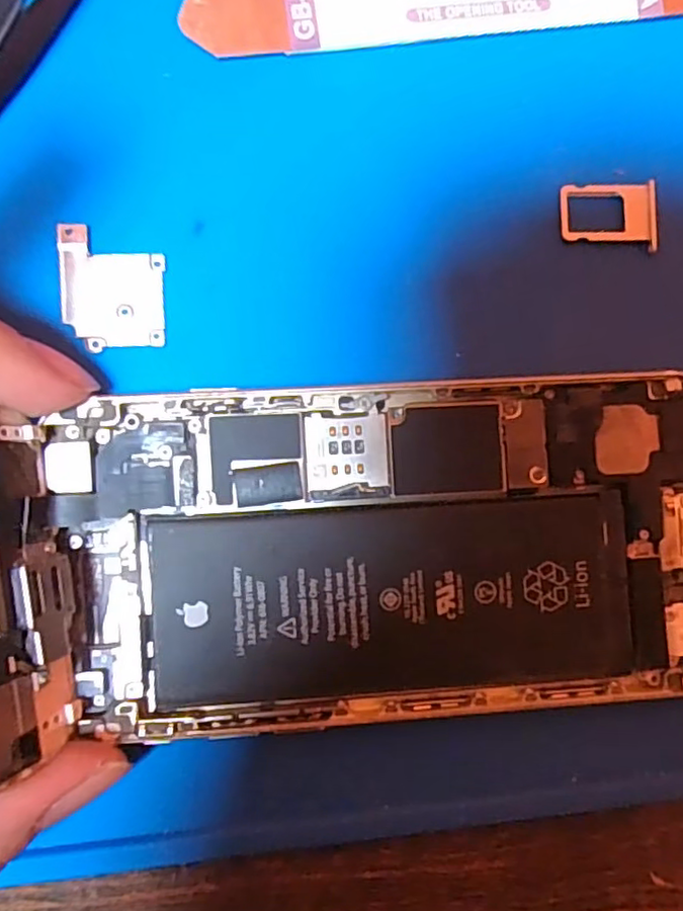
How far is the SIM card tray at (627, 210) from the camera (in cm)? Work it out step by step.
Edge pixels: (559, 217), (658, 217)
Real size ≈ 2.1 cm
Size in pixels = 658 - 559 = 99 px
Focal length ≈ 630 px
Depth = focal length * real size / size in pixels = 630 * 2.1 / 99 = 13.4 cm
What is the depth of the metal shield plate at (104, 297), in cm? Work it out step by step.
Edge pixels: (87, 226), (87, 351)
Real size ≈ 2.5 cm
Size in pixels = 351 - 226 = 125 px
Depth = focal length * real size / size in pixels = 630 * 2.5 / 125 = 12.6 cm
